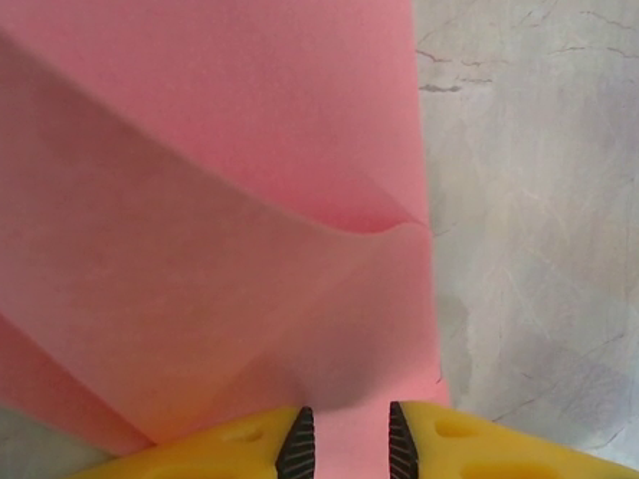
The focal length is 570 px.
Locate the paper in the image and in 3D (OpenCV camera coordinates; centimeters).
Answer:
(161, 141), at (-1.7, -1.1, 6.2)

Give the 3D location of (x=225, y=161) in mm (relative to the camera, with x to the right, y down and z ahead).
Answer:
(-11, -9, 68)

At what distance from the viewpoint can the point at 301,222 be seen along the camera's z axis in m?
0.078

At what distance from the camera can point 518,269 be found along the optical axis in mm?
120

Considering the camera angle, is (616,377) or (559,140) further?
(616,377)

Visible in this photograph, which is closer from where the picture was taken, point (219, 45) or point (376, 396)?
point (219, 45)

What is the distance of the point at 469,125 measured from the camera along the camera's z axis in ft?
0.305

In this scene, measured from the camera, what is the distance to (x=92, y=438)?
0.233 feet

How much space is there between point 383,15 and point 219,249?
1.49 inches

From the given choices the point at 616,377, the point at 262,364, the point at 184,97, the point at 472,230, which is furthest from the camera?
the point at 616,377

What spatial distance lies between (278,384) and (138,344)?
0.082ft

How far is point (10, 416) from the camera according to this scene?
0.064 meters

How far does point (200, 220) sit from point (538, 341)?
0.101 m

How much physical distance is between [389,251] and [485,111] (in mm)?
29

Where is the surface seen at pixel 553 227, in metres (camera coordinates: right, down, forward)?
(0.052, -0.003, 0.123)

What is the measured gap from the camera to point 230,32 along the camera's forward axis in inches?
2.46

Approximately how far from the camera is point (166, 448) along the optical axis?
2.93 inches

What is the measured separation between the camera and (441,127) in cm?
8.9
